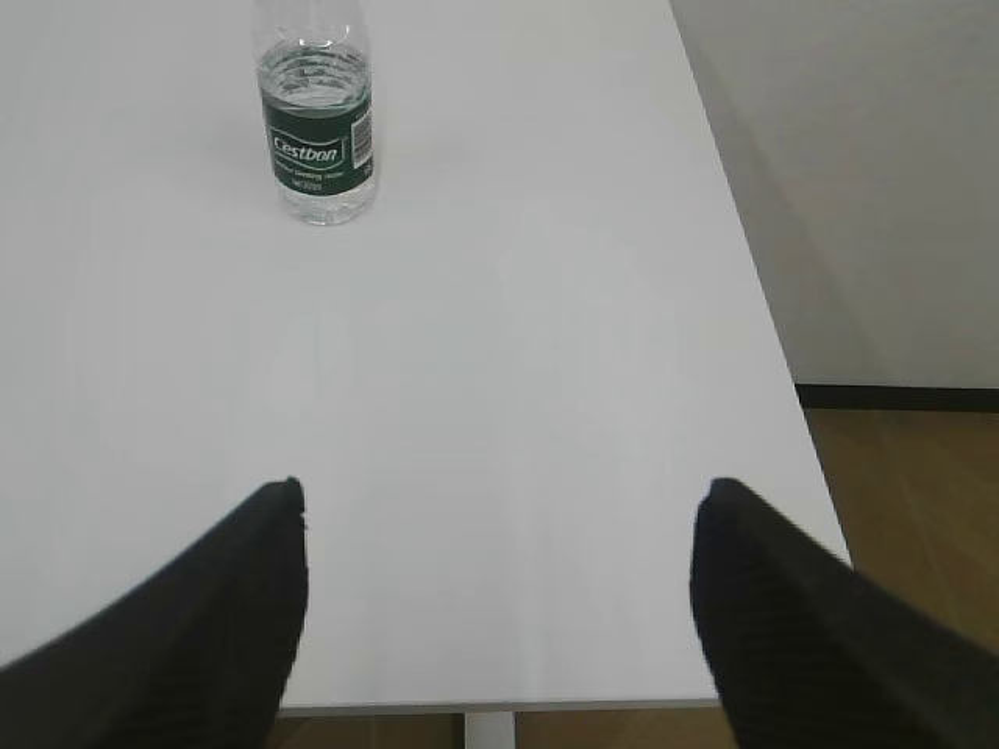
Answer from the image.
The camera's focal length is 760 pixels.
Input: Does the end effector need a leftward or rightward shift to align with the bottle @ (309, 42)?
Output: left
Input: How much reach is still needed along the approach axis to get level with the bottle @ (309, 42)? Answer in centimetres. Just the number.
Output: 29.6
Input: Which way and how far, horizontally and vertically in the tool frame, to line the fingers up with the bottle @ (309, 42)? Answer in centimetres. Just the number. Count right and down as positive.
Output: -8.3, -5.3
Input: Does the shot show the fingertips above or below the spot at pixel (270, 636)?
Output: above
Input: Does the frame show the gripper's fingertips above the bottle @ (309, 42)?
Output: no
